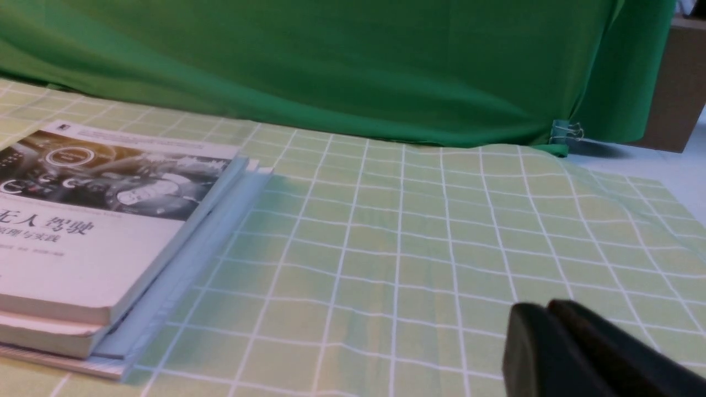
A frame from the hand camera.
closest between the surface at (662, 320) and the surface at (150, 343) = The surface at (150, 343).
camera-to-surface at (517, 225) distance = 46.0 cm.
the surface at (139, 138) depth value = 45.6 cm.
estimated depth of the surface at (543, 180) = 53.3 cm.
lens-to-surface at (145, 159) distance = 42.5 cm.
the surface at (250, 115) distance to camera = 62.0 cm.
